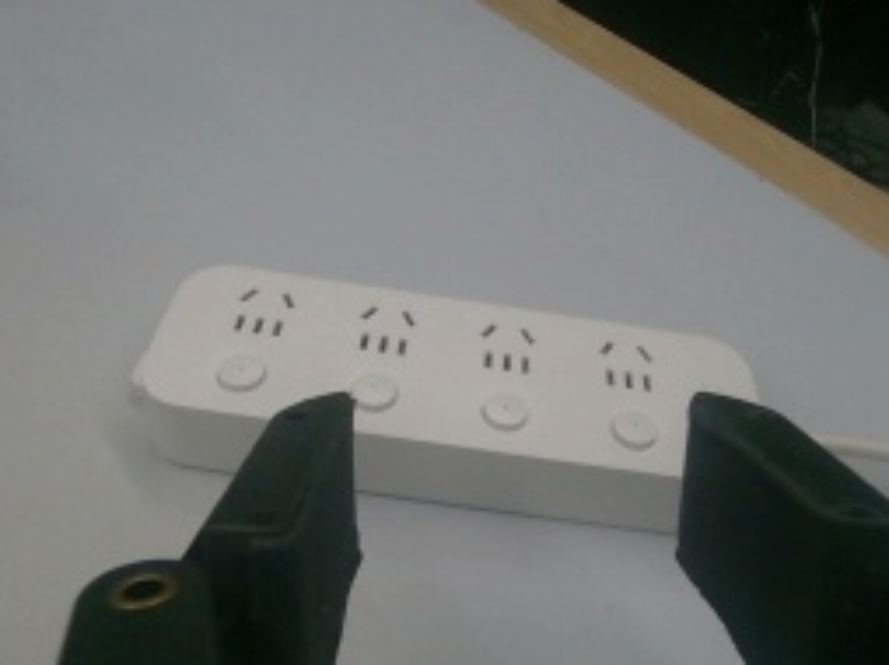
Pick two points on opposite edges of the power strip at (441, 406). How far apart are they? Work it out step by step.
True size ~ 7.0 cm
Opposite edges: (427, 498), (457, 304)
Size in the image = sqrt((457 - 427)**2 + (498 - 304)**2) = 196 px
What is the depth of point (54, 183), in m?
0.342
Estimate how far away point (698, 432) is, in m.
0.094
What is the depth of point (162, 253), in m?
0.319
